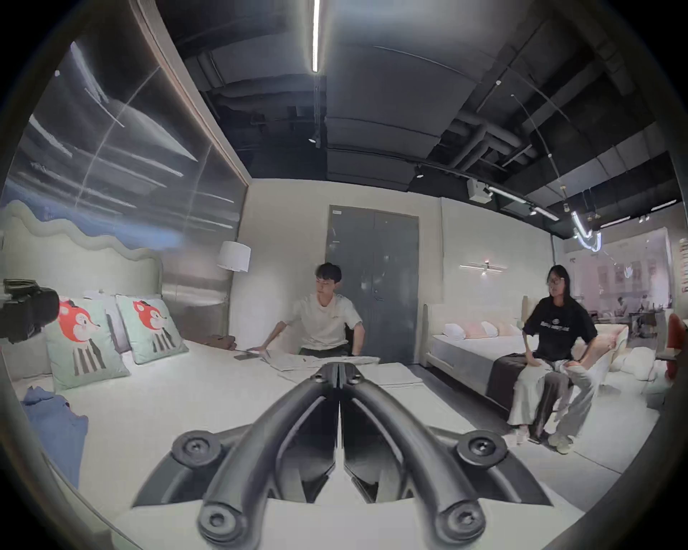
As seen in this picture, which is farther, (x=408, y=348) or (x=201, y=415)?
(x=408, y=348)

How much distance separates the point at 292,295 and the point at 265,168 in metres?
2.23

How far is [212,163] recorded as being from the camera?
1853 millimetres

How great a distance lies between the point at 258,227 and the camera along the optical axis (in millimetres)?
2889

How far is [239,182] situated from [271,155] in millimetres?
853

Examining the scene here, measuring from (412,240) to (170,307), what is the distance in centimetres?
325.1

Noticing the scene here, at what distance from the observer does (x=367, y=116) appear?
1689mm

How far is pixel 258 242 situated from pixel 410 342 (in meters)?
2.75

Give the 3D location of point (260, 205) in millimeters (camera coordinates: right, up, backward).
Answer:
(-1321, 1123, -2938)

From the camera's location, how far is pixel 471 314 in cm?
273.4

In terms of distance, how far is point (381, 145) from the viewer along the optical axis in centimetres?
213.5

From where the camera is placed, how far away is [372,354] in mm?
2835

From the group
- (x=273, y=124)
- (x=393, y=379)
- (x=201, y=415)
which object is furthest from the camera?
(x=273, y=124)

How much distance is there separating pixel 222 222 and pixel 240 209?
0.60m

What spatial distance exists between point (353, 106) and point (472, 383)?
9.757ft

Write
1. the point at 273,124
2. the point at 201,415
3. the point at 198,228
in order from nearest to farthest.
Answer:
the point at 201,415 → the point at 198,228 → the point at 273,124

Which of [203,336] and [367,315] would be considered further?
[367,315]

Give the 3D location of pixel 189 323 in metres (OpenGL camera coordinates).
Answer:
(-1.642, -0.503, -1.724)

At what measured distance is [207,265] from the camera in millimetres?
2095

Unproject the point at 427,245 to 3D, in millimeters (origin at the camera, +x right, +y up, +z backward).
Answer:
(1327, 484, -3057)

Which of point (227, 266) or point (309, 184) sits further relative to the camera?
point (309, 184)

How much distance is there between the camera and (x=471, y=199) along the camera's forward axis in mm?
3258

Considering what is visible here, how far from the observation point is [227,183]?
2326mm
